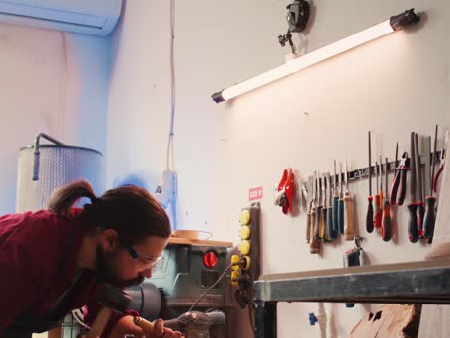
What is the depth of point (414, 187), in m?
2.31
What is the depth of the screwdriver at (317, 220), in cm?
274.2
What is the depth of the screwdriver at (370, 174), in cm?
250.6
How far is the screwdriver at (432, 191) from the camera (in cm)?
224.0
